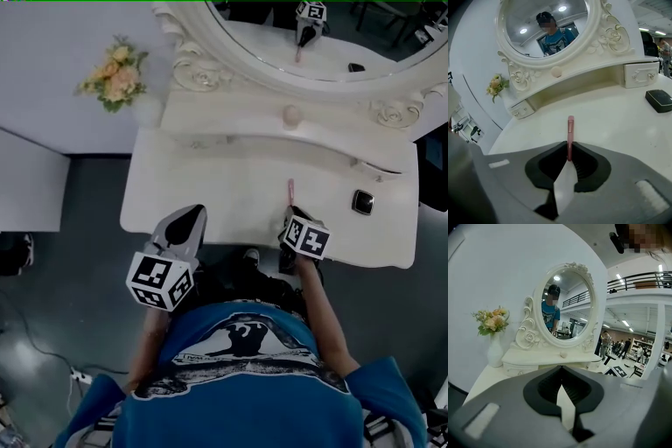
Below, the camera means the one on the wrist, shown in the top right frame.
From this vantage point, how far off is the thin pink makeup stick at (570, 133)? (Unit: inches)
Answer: I'd say 5.0 inches.
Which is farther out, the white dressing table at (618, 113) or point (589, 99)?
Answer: Point (589, 99) is more distant.
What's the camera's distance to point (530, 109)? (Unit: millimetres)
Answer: That's 305 millimetres.
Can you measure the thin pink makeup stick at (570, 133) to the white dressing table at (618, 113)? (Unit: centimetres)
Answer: 10.8 centimetres
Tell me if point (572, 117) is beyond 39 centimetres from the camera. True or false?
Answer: False.
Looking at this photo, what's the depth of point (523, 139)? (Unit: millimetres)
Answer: It's about 205 millimetres away.
